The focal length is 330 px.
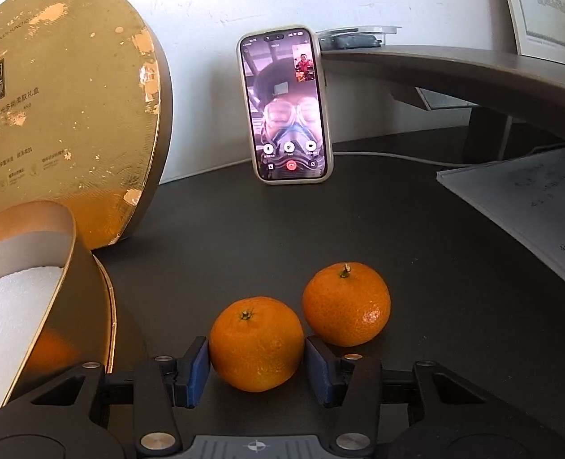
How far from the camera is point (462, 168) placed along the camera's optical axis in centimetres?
31.3

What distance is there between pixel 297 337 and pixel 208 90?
1.140 ft

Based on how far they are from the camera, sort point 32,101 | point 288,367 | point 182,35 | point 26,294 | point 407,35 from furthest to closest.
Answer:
point 407,35
point 182,35
point 32,101
point 26,294
point 288,367

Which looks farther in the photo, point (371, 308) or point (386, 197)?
point (386, 197)

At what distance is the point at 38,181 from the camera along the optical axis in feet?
0.836

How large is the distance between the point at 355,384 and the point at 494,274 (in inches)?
6.50

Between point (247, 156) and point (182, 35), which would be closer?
point (182, 35)

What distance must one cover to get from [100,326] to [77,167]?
196 millimetres

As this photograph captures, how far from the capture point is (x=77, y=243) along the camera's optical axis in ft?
0.436

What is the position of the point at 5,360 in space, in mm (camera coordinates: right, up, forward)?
(-191, -86, 156)

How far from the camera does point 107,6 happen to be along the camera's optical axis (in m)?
0.231

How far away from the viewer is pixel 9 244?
23.5 centimetres

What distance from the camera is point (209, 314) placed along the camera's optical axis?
19.7 cm

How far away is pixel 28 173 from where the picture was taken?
0.829 feet

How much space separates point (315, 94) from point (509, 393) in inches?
11.34

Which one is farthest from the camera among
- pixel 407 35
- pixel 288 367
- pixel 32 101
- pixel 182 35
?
pixel 407 35

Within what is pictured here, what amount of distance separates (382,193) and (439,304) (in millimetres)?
145

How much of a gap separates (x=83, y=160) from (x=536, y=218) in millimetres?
402

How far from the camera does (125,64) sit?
0.244 meters

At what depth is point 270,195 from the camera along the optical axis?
0.326m

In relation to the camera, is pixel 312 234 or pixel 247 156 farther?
pixel 247 156

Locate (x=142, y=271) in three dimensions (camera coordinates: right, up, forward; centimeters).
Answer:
(-11.2, -3.2, 24.9)

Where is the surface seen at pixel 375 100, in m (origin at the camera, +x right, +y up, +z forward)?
(0.129, 0.179, 0.422)
